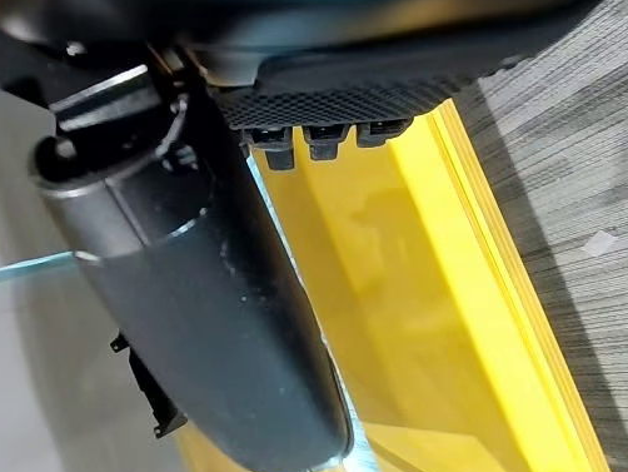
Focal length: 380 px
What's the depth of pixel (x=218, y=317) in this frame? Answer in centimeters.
6.2 cm
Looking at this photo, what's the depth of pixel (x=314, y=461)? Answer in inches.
3.3 in
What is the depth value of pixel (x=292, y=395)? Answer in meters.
0.075 m
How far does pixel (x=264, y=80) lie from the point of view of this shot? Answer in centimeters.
6.2 cm
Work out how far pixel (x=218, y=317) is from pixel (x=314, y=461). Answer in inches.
1.9 in
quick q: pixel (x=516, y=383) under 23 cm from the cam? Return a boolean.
false
